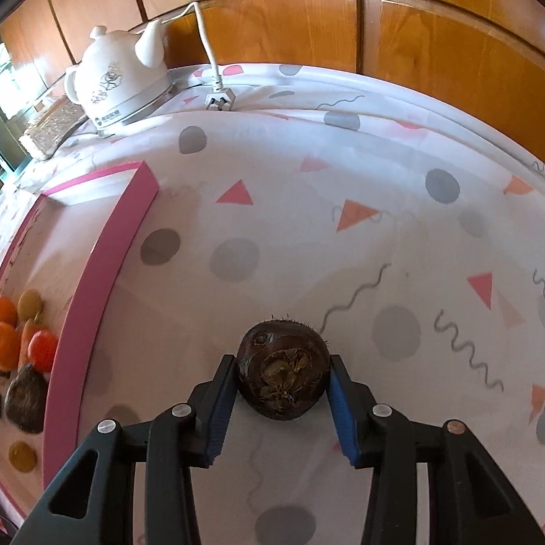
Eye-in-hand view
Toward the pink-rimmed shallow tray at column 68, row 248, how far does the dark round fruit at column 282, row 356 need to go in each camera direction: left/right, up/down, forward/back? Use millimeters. 192 mm to the left / 65 mm up / 70 mm forward
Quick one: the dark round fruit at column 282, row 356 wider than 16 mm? yes
